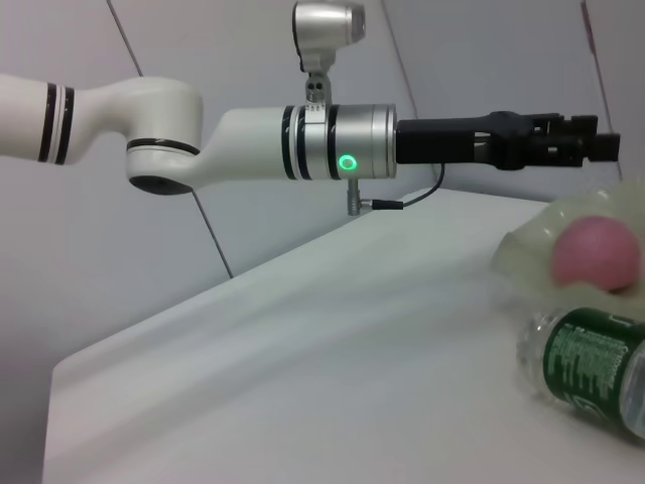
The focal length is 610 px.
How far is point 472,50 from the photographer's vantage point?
74.9 centimetres

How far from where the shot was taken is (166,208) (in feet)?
2.741

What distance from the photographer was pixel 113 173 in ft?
2.624

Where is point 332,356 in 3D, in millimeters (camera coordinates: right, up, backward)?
(3, -101, -549)

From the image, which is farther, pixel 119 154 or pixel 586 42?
pixel 119 154

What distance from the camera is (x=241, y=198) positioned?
87.6cm

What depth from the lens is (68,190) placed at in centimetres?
78.3

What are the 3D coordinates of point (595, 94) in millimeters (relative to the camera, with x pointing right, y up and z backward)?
(259, 146, -600)

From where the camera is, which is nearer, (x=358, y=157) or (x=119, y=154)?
(x=358, y=157)

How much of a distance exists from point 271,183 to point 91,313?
30.3 centimetres

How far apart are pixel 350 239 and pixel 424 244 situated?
0.146 meters

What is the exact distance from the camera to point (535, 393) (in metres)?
0.405

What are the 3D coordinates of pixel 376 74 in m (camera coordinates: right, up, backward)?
(0.072, 0.258, -0.930)

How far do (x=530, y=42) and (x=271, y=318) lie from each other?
406 millimetres

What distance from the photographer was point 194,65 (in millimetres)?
817

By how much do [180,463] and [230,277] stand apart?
1.435 feet

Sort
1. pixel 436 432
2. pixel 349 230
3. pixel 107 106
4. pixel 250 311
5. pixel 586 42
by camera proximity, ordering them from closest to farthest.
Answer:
pixel 436 432
pixel 107 106
pixel 586 42
pixel 250 311
pixel 349 230

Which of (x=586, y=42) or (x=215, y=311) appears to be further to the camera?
(x=215, y=311)

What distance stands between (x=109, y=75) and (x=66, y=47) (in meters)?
0.057

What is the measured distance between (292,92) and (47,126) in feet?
1.535

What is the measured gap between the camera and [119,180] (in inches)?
31.66

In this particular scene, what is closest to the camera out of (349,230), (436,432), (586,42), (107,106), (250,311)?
(436,432)

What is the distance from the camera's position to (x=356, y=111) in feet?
1.441
